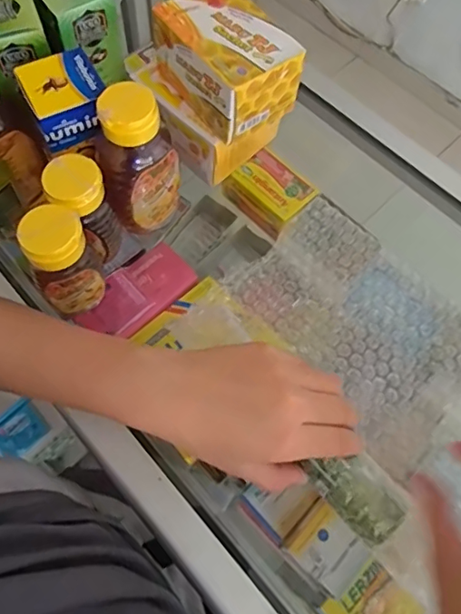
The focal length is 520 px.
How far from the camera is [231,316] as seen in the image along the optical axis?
0.362 metres

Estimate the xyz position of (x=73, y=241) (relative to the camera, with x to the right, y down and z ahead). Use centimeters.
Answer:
(-10.0, -4.2, 32.7)

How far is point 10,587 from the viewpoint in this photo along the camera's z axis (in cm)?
23.9

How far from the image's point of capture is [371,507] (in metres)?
0.340

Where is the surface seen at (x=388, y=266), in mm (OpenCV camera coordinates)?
(132, -35, 438)

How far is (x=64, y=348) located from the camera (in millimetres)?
333

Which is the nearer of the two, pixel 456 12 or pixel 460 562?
pixel 460 562

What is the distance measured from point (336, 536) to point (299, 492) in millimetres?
63

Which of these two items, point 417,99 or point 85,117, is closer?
point 85,117

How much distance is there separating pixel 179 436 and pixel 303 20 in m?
1.997

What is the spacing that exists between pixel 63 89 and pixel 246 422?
0.255 meters

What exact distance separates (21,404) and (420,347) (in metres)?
0.835

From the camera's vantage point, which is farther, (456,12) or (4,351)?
(456,12)

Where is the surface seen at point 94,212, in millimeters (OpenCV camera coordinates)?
(-97, -67, 365)

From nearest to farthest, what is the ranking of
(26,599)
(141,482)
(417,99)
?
1. (26,599)
2. (141,482)
3. (417,99)

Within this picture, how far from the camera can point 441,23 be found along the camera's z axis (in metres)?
1.544

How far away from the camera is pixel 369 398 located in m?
0.397

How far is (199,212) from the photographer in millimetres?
897

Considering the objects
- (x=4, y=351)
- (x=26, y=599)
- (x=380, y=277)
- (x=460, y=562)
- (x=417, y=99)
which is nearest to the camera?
(x=26, y=599)

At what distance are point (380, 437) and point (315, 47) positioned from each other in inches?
74.32

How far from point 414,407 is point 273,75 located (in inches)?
10.35

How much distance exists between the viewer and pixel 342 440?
13.02 inches

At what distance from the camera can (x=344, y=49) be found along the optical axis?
185.2 centimetres
